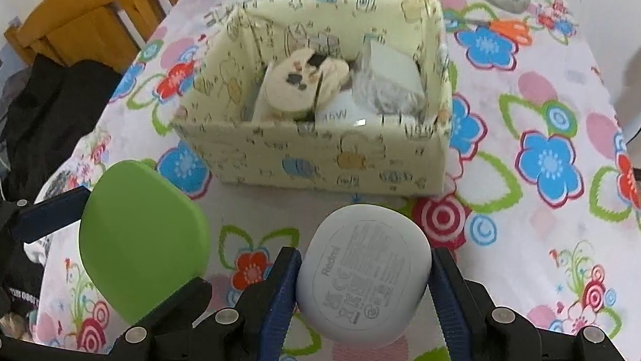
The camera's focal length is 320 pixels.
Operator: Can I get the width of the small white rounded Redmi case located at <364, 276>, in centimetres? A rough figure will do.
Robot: I'd put it at 4 centimetres.
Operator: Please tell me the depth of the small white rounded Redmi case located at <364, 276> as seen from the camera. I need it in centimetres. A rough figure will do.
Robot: It's roughly 10 centimetres from the lens.
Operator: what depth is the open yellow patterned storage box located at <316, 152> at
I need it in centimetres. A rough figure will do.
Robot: The open yellow patterned storage box located at <316, 152> sits about 21 centimetres away.
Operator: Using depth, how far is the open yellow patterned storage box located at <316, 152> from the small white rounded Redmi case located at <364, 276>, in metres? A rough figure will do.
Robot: Best guess: 0.12 metres.
